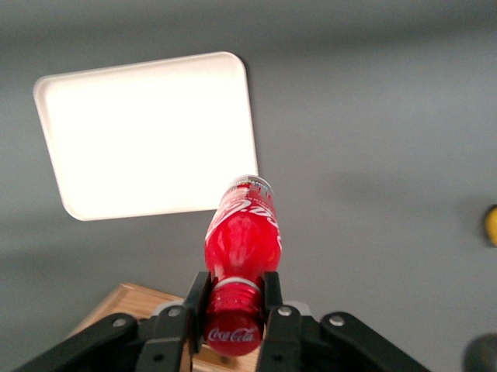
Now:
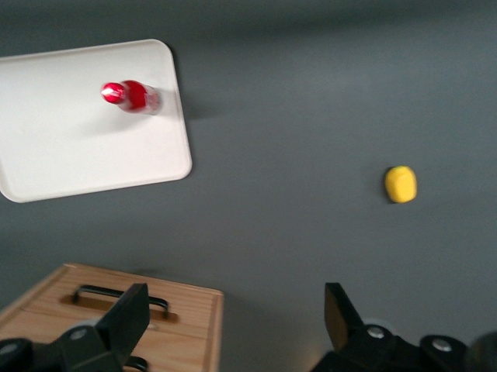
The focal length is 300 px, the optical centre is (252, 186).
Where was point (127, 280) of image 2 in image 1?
hidden
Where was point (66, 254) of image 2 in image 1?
[123, 275]
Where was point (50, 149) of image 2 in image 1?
[112, 167]
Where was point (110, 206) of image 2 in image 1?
[169, 229]
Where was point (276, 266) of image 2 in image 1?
[345, 306]
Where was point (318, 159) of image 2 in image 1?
[404, 190]
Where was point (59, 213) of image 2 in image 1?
[118, 233]
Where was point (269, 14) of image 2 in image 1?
[361, 20]
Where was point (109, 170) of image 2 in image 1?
[170, 192]
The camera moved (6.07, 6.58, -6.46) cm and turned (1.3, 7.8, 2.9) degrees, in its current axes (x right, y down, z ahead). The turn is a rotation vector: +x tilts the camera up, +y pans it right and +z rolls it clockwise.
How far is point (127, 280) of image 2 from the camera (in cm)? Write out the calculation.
Same point in image 1: hidden, so can't triangulate
Depth ≈ 62.3 cm
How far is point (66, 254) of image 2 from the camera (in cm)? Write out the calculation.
Same point in image 1: (123, 275)
Lens distortion: small
Corrected for the turn = (123, 275) rotated by (-1.3, -7.8, -2.9) degrees = (75, 297)
Shift in y = 297 − 254 = 43 px
Pixels from centre = 297 − 186 = 111 px
Depth = (focal length × move down − pixels from centre × move ahead) / shift = (300 × 6.58 − 111 × (-6.46)) / 43 = (1974 − (-717.06)) / 43 = 2691.06 / 43 = 62.6 cm
